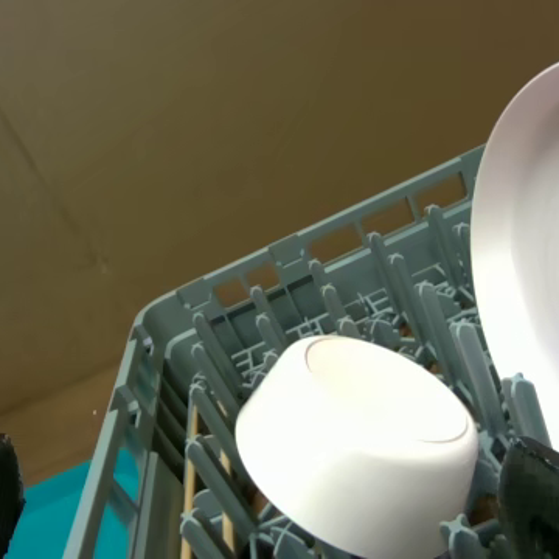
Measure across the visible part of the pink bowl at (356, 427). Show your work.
Physical span ≈ 10.2 cm
Opposite edges: (254, 394), (465, 499)
Span in pixels = √((465 − 254)² + (499 − 394)²) = 236 px
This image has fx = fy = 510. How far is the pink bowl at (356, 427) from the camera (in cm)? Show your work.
Distance from the camera = focal length × physical span / span in pixels = 510 × 10.2 / 236 = 22.0 cm
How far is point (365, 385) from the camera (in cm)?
23.1
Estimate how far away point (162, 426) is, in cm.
38.1
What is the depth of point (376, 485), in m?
0.20
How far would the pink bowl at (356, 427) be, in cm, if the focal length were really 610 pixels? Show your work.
Distance from the camera = focal length × physical span / span in pixels = 610 × 10.2 / 236 = 26.4 cm
